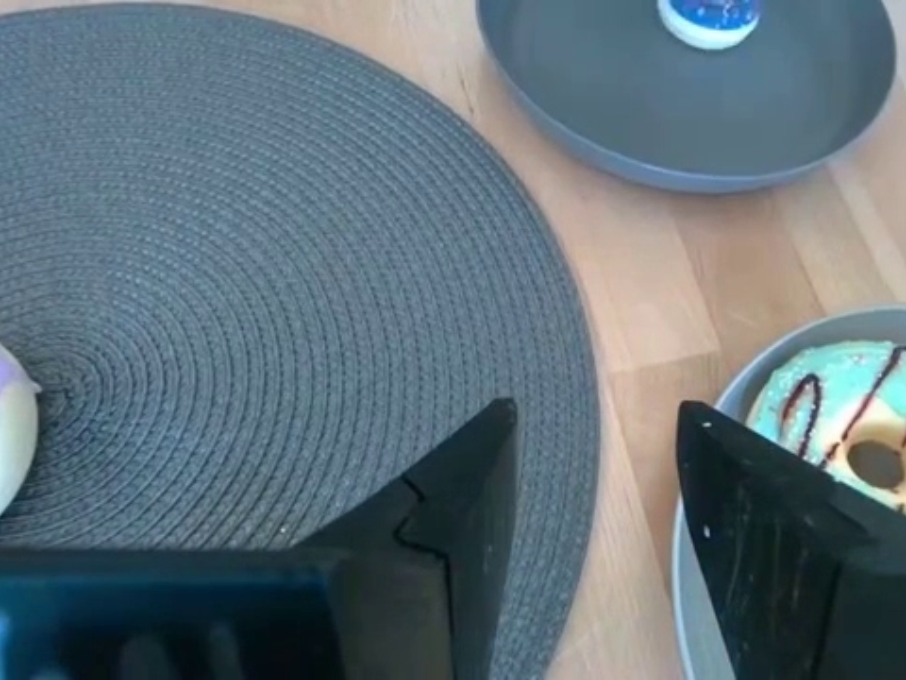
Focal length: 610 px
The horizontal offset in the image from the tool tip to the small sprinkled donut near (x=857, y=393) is 8.8 centimeters to the right.
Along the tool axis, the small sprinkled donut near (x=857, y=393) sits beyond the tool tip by 7.8 centimeters.
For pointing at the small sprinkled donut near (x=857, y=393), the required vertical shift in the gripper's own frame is down.
